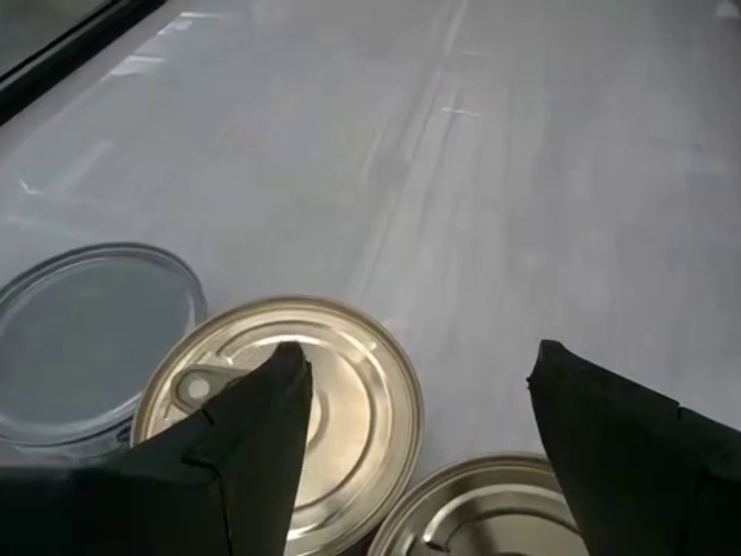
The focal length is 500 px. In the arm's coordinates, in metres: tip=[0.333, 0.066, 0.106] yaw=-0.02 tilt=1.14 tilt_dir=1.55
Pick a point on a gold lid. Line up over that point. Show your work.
Gold lid: pixel (340, 379)
Spot straight below the gripper: (410, 465)
Gap right in the picture ≈ -0.022 m
Gap up in the picture ≈ 0.028 m
Picture right, in the arm's axes = (cos(yaw), sin(yaw)) = (cos(-0.02), sin(-0.02)) = (1.000, -0.020)
Picture up, in the arm's axes = (-sin(yaw), cos(yaw)) = (0.020, 1.000)
Move = gap right × picture right + gap up × picture up = -0.022 × (1.000, -0.020) + 0.028 × (0.020, 1.000) = (-0.021, 0.028) m
Target = tip + move = (0.333, 0.066) + (-0.021, 0.028) = (0.312, 0.094) m
Distance to move = √((-0.021)² + 0.028²) = 0.035 m
Lined up before moving (within 0.02 m)? 0.035 ≥ 0.02, so no
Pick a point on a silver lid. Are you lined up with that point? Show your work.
Silver lid: pixel (77, 331)
Spot straight below the gripper: (410, 465)
Gap right in the picture ≈ -0.119 m
Gap up in the picture ≈ 0.052 m
Picture right, in the arm's axes = (cos(yaw), sin(yaw)) = (cos(-0.02), sin(-0.02)) = (1.000, -0.020)
Picture up, in the arm's axes = (-sin(yaw), cos(yaw)) = (0.020, 1.000)
Move = gap right × picture right + gap up × picture up = -0.119 × (1.000, -0.020) + 0.052 × (0.020, 1.000) = (-0.118, 0.054) m
Target = tip + move = (0.333, 0.066) + (-0.118, 0.054) = (0.215, 0.120) m
Distance to move = √((-0.118)² + 0.054²) = 0.130 m
Lined up (within 0.02 m)? 0.130 ≥ 0.02, so no
